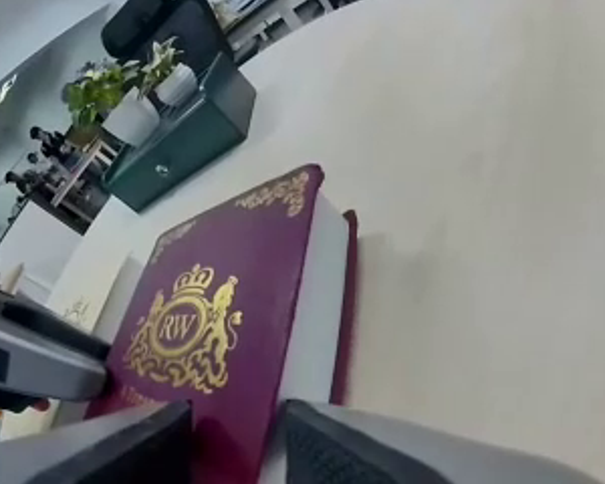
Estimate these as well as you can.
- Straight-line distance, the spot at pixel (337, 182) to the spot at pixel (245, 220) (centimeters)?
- 11.6 cm or so.
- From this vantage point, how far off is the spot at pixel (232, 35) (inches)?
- Roughly 50.2 in from the viewpoint.
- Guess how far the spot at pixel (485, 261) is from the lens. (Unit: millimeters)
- 143 mm or so.
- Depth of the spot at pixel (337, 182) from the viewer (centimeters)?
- The depth is 23.2 cm.
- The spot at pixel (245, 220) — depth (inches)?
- Roughly 5.3 in.
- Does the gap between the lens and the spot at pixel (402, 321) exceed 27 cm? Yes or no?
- no
